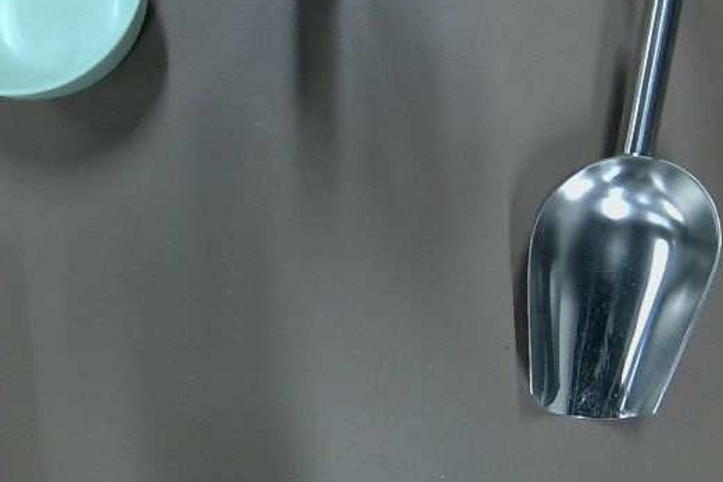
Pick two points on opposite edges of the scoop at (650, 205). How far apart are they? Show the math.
Real span ≈ 7.9 cm
Endpoints: (574, 176), (720, 232)
Span in pixels = √((720 - 574)² + (232 - 176)²) = 156 px
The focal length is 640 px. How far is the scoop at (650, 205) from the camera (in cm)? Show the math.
Depth = focal length · real span / span in pixels = 640 · 7.9 / 156 = 32.4 cm
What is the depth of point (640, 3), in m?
0.37
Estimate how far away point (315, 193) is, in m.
0.38
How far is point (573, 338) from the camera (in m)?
0.35
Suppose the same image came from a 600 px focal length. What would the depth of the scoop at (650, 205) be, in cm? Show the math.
Depth = focal length · real span / span in pixels = 600 · 7.9 / 156 = 30.4 cm
